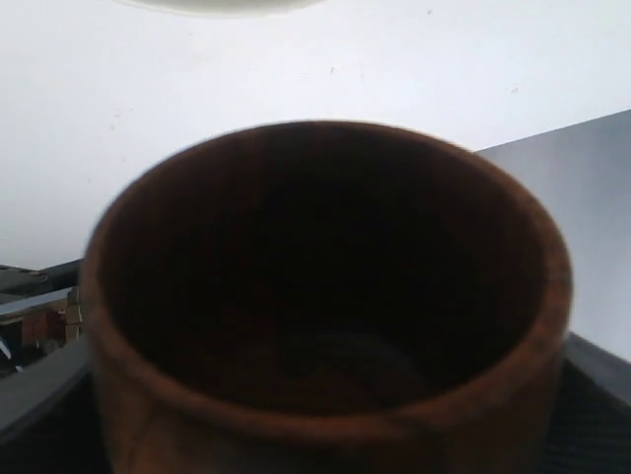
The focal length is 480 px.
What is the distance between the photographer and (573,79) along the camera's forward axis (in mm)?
327

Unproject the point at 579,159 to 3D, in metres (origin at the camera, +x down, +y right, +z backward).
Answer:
(-0.071, 0.322, -0.598)

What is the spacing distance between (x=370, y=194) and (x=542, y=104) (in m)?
0.304

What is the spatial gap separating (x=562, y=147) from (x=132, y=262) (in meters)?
0.629

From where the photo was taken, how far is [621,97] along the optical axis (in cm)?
36.3

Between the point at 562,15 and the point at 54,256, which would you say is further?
the point at 54,256

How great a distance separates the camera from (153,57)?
0.247 metres

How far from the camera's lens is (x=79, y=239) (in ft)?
1.645

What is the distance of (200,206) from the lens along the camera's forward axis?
10.0 cm

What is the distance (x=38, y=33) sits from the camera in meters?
0.220

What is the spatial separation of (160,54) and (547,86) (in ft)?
0.820

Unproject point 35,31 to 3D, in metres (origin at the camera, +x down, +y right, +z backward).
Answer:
(-0.083, -0.125, -0.218)

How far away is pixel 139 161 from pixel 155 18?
6.03 inches

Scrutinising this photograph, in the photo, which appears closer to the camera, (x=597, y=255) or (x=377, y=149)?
(x=377, y=149)

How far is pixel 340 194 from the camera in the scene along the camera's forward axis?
0.106m

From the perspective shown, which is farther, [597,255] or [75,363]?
[597,255]

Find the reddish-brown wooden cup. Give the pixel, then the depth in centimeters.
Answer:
(325, 296), 11.3 centimeters

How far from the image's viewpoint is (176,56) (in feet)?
0.817
